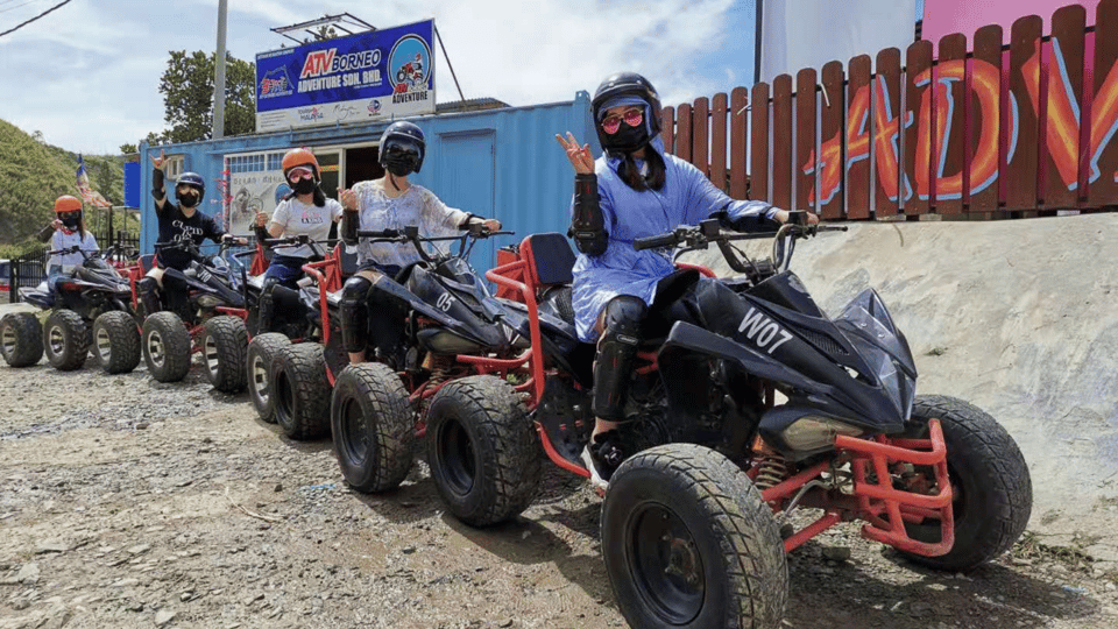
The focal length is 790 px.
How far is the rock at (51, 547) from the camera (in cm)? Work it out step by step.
Endpoints: (34, 548), (68, 546)
Physical size ≈ 15.3 cm
Apparent size = √((68 − 34)² + (548 − 546)²) = 34 px
Distance from the camera = focal length × physical size / apparent size = 790 × 15.3 / 34 = 355.5 cm
